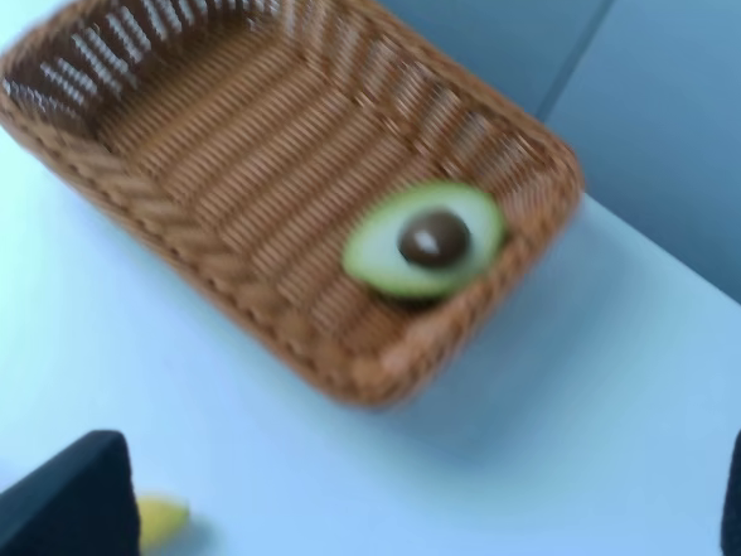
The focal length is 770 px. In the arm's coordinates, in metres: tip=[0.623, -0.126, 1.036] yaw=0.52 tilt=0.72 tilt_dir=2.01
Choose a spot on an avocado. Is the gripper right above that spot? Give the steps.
Avocado: pixel (427, 240)
Where the gripper would land: (347, 492)
Error right in the picture: about 0.037 m
Error up in the picture: about 0.125 m
Picture right, in the arm's axes = (cos(yaw), sin(yaw)) = (cos(0.52), sin(0.52)) = (0.868, 0.497)
Picture up, in the arm's axes = (-sin(yaw), cos(yaw)) = (-0.497, 0.868)
Move = error right * picture right + error up * picture up = 0.037 * (0.868, 0.497) + 0.125 * (-0.497, 0.868) = (-0.030, 0.127) m
New position = tip + move = (0.623, -0.126) + (-0.030, 0.127) = (0.593, 0.001) m
Length of the move = sqrt((-0.030)^2 + 0.127^2) = 0.130 m
Lined up (within 0.02 m)? 0.130 >= 0.02, so no
